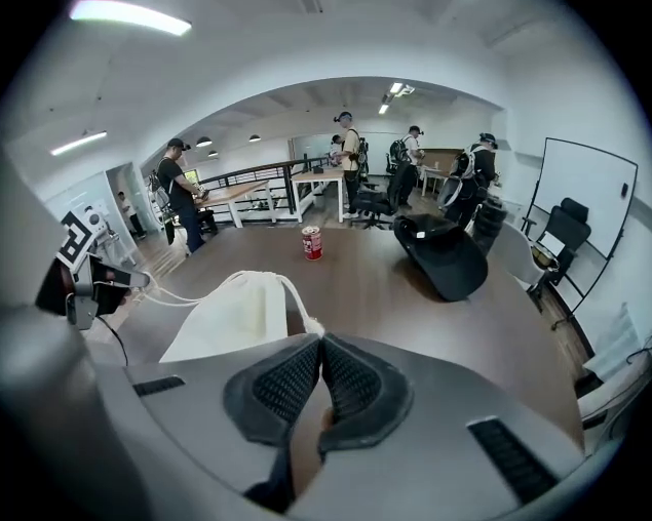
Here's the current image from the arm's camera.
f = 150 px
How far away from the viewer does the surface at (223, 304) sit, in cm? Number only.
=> 25.2
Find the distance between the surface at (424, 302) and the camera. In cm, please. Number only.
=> 30.2
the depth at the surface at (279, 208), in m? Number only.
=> 2.898
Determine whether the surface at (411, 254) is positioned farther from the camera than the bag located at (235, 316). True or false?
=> True.
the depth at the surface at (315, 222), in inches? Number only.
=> 99.1
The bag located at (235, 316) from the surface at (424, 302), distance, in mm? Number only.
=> 386
